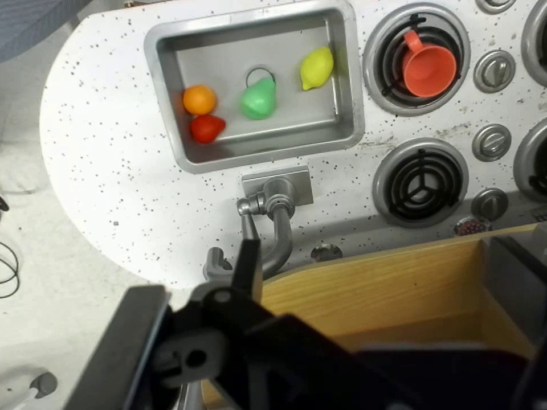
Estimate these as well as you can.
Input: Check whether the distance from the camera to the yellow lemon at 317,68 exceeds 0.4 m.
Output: Yes.
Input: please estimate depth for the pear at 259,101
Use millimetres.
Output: 538 mm.
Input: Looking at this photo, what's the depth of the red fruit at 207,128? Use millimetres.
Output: 556 mm.
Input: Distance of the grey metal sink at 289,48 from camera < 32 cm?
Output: No.
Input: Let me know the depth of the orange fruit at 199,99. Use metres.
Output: 0.548 m.
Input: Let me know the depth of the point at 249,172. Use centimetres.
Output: 55.3 cm.
